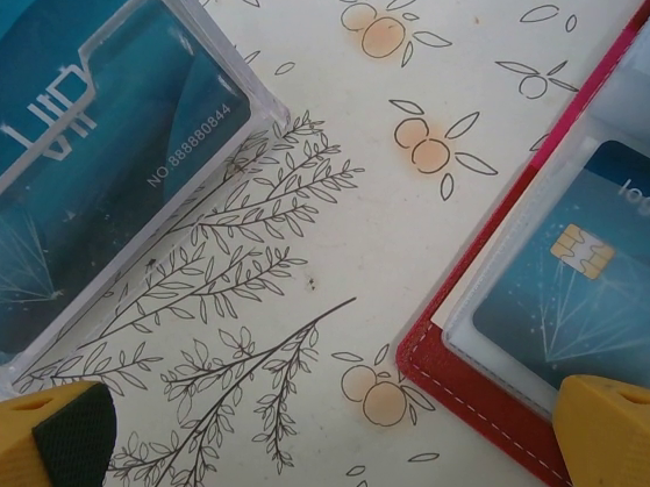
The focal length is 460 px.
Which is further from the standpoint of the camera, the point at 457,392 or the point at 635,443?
the point at 457,392

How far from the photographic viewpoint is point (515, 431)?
0.100 m

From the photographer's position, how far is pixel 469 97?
11.7cm

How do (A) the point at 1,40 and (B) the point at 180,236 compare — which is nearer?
(A) the point at 1,40

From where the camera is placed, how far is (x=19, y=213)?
3.90 inches

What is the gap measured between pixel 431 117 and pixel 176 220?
7.3cm

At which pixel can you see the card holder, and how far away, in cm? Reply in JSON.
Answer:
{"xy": [502, 400], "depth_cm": 10.1}

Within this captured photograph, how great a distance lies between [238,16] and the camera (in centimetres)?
13.3

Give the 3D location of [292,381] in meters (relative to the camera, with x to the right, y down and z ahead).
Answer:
(-0.008, 0.033, 0.112)

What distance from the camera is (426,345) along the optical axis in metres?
0.107

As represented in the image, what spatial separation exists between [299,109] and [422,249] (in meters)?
0.050

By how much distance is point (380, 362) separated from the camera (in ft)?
0.357

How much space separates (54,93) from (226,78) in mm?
37

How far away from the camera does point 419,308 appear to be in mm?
110

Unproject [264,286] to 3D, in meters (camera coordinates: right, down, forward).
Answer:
(-0.015, 0.011, 0.117)

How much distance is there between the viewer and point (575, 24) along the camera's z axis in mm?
116

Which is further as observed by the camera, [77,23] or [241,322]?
[241,322]

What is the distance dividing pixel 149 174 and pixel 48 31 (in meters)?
0.036
